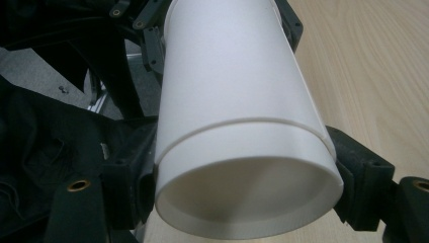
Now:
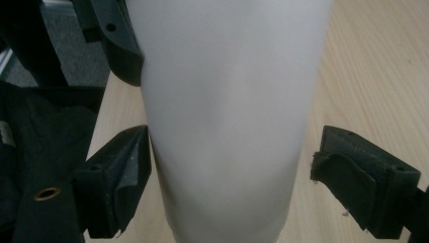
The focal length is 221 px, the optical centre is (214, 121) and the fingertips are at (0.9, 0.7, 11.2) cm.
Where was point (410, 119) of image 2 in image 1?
out of view
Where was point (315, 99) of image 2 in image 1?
[365, 103]
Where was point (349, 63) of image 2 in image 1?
[404, 64]
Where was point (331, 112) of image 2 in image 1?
[384, 114]
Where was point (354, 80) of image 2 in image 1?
[412, 80]
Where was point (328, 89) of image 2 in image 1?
[379, 92]
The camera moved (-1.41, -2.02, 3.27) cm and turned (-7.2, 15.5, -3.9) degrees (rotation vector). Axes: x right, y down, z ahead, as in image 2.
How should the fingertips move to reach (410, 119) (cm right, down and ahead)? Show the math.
Same point in image 1: out of view, so can't triangulate
Estimated depth ≈ 25.6 cm
Right of the camera ≈ 23.0 cm
Down from the camera ≈ -0.2 cm
From the fingertips = (right, down, depth) - fingertips = (23.0, -0.2, 25.6) - (0.9, 0.7, 11.2) = (22.1, -0.9, 14.4) cm
Would closing now pinch that exact spot? no
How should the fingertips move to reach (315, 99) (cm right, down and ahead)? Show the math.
Same point in image 1: (365, 103)
Lens distortion: small
Corrected for the turn = (365, 103) rotated by (7.2, -15.5, 3.9) degrees = (292, 86)
Disparity in x = 292 - 315 = -23 px
Pixels from centre = 292 - 214 = 78 px
Depth = (focal length · move right - pixels from centre · move ahead) / disparity = (221 · (-1.41) - 78 · 3.27) / (-23) = (-311.61 - 255.06) / (-23) = -566.67 / (-23) = 24.6 cm
Right of the camera = (x - centre x) · depth / focal length = (315 - 214) · 24.6 / 221 = 11.2 cm
Down from the camera = (y - centre y) · depth / focal length = (99 - 121) · 24.6 / 221 = -2.4 cm
From the fingertips = (right, down, depth) - fingertips = (11.2, -2.4, 24.6) - (0.9, 0.7, 11.2) = (10.3, -3.1, 13.4) cm
Would closing now pinch that exact spot? no
